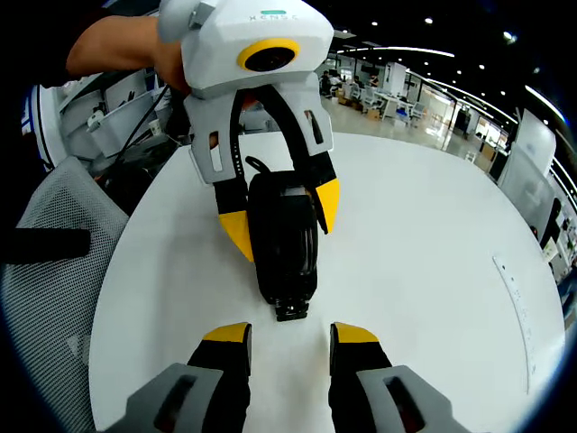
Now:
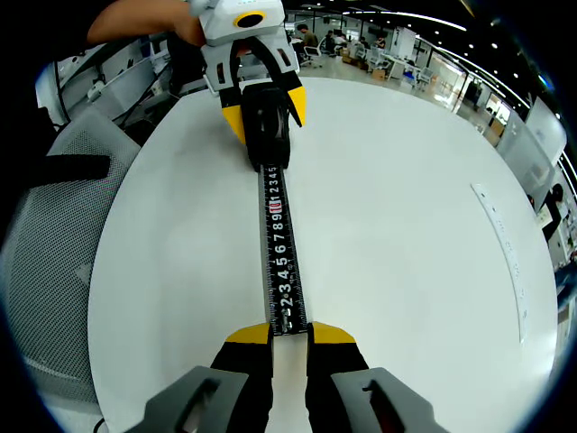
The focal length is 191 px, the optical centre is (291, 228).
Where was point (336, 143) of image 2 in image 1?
[369, 244]
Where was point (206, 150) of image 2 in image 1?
[205, 250]
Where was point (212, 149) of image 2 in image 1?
[213, 250]
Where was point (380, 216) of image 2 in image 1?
[418, 342]
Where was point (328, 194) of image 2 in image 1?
hidden
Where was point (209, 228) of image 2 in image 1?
hidden
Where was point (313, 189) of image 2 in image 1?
hidden
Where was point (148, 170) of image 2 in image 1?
[135, 264]
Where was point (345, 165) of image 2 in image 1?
[382, 279]
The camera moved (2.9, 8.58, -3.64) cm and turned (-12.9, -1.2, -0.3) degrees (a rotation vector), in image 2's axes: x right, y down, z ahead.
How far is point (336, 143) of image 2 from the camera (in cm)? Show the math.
In image 1: (369, 244)
Lens distortion: too large to triangulate
Depth ≈ 22.9 cm
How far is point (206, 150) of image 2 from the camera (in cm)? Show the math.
In image 1: (205, 250)
Lens distortion: too large to triangulate
Depth ≈ 22.2 cm
